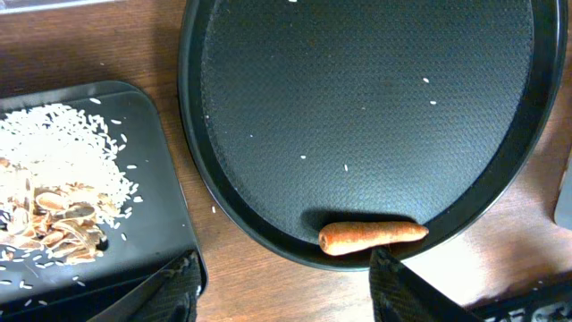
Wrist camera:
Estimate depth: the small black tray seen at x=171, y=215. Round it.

0.26 m

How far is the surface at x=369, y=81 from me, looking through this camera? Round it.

0.27 m

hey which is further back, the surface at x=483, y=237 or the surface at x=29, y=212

the surface at x=483, y=237

